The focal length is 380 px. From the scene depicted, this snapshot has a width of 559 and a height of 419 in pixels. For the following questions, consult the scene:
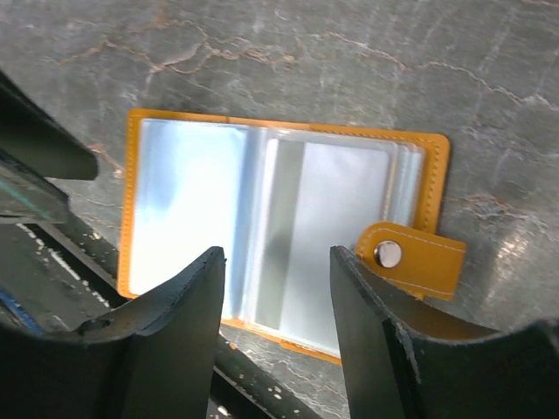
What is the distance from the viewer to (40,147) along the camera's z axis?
0.18m

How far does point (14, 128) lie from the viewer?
0.556 ft

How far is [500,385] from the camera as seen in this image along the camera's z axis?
0.131ft

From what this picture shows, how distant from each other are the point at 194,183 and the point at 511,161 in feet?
0.45

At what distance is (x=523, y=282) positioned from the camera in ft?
0.45

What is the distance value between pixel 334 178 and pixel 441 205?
0.144 feet

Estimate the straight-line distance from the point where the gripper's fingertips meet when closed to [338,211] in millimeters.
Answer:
32

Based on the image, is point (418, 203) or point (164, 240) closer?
point (418, 203)

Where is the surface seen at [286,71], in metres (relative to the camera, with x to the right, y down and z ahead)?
(0.004, -0.065, 0.177)

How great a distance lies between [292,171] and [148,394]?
0.384ft

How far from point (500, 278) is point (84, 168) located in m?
0.19

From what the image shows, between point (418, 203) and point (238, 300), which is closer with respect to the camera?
point (418, 203)

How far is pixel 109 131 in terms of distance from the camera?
232 millimetres

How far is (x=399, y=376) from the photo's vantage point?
0.206 feet

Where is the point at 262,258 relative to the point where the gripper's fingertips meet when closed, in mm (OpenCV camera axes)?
(-7, 5, 26)

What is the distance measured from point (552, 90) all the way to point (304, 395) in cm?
16.3

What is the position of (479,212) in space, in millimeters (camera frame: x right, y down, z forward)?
(77, 1, 143)

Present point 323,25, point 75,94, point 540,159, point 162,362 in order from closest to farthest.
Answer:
point 162,362, point 540,159, point 323,25, point 75,94

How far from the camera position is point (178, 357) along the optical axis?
0.265 feet

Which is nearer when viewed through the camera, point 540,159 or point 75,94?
point 540,159

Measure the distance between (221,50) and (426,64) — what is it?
10.1 centimetres

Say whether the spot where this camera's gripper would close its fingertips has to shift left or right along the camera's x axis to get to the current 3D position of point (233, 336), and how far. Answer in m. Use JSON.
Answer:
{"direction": "left", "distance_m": 0.023}

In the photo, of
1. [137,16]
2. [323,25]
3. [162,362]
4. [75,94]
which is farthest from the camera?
[75,94]

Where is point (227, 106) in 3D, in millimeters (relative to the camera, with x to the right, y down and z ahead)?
(-26, -53, 192)

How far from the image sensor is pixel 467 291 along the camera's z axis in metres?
0.15

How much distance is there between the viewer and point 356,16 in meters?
0.16

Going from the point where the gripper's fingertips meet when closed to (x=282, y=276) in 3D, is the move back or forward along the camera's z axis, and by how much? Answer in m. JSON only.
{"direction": "forward", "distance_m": 0.022}
